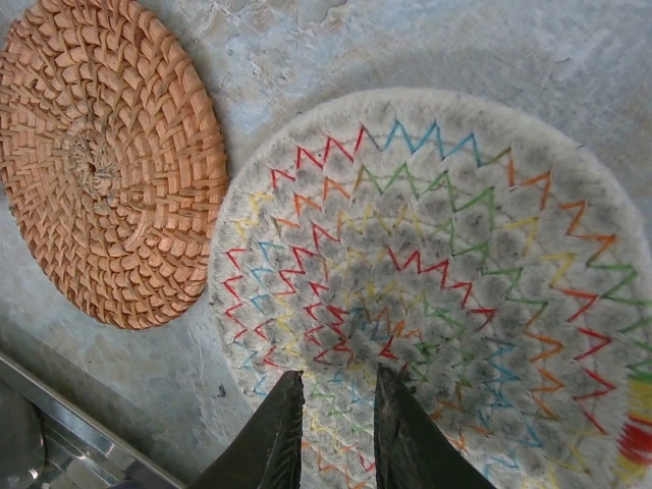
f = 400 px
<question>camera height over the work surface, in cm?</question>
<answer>8.6</answer>
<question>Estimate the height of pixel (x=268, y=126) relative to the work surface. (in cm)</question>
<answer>0.0</answer>
